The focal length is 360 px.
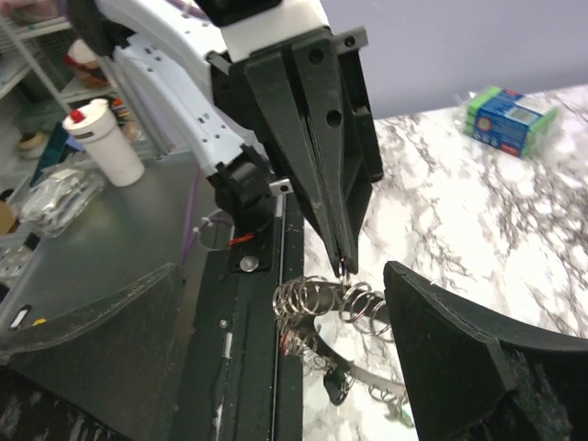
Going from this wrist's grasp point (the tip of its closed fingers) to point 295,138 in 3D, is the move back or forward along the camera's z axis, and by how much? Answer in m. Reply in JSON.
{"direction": "forward", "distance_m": 0.047}

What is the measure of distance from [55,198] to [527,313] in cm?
83.2

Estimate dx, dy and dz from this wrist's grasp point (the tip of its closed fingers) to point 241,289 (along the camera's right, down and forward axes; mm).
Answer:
(-77, 82, 396)

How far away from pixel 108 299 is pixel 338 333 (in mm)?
401

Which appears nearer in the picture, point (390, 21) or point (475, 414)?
point (475, 414)

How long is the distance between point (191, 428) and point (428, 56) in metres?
0.738

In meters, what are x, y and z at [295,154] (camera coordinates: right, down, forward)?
(-0.001, -0.037, 0.196)

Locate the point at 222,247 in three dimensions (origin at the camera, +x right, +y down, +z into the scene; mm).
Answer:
(-124, 42, 610)

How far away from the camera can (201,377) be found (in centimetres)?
46.6

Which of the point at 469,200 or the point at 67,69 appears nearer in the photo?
the point at 469,200

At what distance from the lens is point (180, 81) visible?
0.476 metres

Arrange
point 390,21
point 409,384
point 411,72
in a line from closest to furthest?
point 409,384 < point 390,21 < point 411,72

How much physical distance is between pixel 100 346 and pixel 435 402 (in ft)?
0.282

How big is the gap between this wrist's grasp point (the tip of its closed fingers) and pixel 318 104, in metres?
0.095

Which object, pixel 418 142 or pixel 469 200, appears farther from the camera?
pixel 418 142

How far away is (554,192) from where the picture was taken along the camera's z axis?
0.541 meters

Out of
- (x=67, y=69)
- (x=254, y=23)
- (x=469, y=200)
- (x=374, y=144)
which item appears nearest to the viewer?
(x=254, y=23)

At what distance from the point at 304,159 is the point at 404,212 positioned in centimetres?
42.0

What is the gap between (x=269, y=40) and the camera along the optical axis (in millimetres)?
204

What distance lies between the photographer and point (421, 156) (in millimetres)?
655

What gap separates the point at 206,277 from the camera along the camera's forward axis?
0.573 meters

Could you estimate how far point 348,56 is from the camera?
0.205 meters

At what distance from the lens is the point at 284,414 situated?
420 mm

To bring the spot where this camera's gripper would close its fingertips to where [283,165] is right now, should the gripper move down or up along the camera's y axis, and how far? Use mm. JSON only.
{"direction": "up", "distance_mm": 58}

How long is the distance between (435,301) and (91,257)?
703 mm

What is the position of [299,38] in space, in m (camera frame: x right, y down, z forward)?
(0.002, -0.101, 0.196)

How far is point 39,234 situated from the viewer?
725mm
